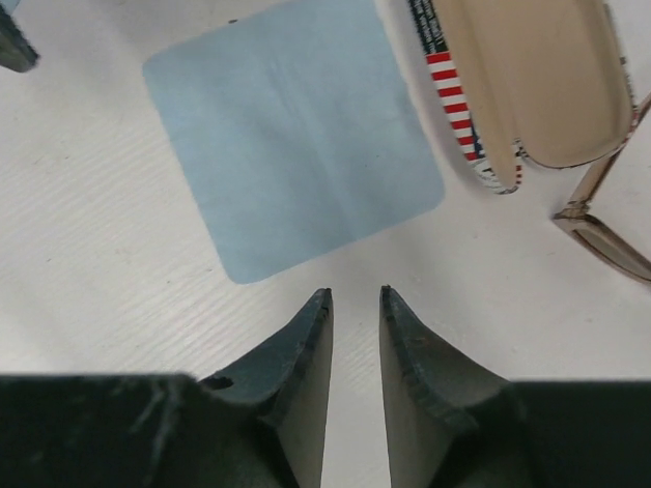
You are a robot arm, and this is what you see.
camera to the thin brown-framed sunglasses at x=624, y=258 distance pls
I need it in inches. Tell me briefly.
Approximately 8.8 in.
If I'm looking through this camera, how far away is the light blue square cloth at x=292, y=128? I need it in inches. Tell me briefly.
It's about 10.1 in away.
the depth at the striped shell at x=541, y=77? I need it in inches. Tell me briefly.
Looks like 9.3 in.
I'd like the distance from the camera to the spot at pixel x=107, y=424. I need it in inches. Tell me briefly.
Roughly 1.3 in from the viewpoint.
